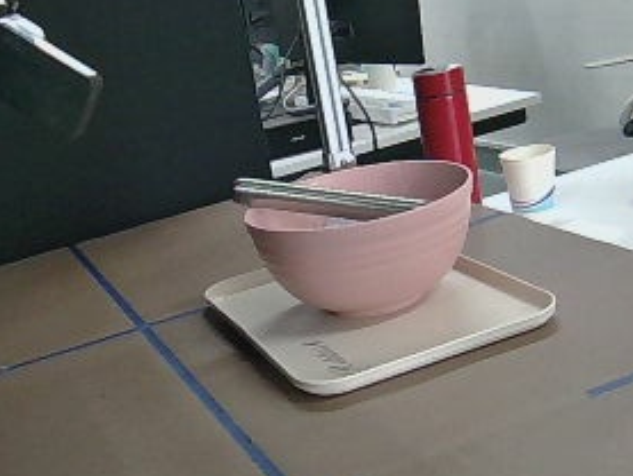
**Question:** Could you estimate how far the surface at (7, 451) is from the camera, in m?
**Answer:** 0.774 m.

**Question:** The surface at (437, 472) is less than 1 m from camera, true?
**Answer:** yes

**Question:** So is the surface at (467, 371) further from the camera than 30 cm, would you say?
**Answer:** yes

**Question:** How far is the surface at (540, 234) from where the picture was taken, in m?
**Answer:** 1.039 m or so.

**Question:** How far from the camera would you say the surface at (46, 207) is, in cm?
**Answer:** The camera is 132.9 cm from the surface at (46, 207).

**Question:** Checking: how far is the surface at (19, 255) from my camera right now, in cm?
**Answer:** It's 132.5 cm away.

